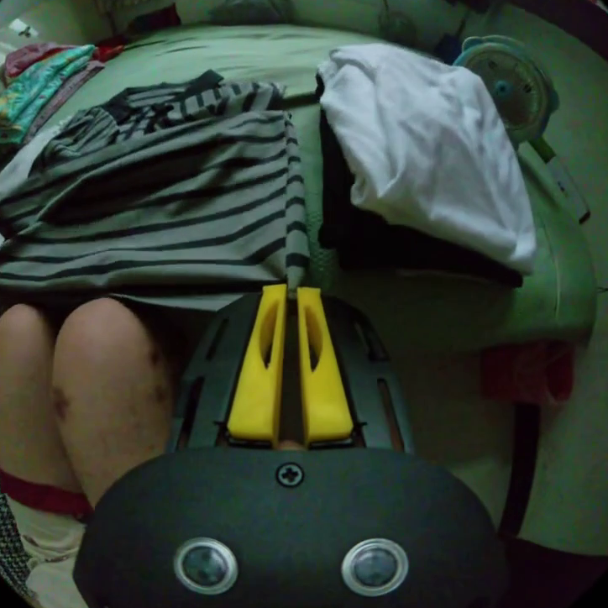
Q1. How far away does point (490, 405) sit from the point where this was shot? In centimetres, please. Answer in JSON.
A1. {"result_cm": 70.3}

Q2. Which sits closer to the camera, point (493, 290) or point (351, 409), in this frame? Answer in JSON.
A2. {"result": "point (351, 409)"}

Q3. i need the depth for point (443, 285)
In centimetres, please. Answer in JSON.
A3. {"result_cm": 25.6}

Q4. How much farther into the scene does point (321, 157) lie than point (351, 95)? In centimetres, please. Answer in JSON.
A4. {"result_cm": 14.2}

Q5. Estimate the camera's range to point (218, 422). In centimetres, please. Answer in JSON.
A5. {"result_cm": 6.1}

